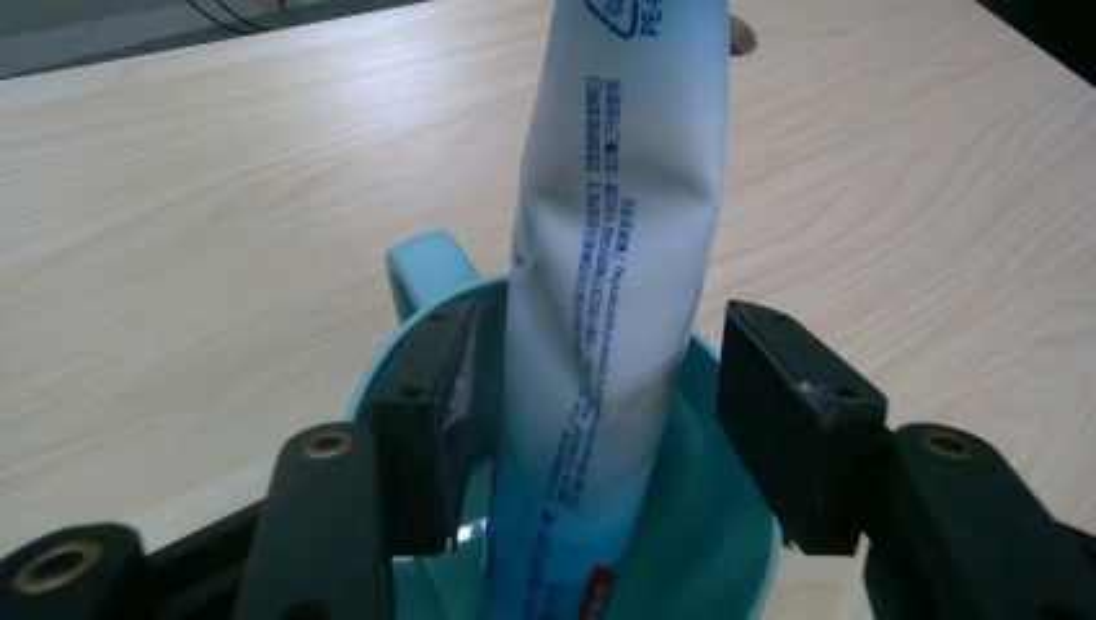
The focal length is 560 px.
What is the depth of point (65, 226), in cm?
22.6
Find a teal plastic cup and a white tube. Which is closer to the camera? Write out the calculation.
Teal plastic cup: at (699, 564), depth ≈ 12.8 cm
White tube: at (626, 145), depth ≈ 8.2 cm
Comparison: 8.2 < 12.8
Closer to the camera: white tube
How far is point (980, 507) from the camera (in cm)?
5.8
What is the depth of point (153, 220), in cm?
23.4
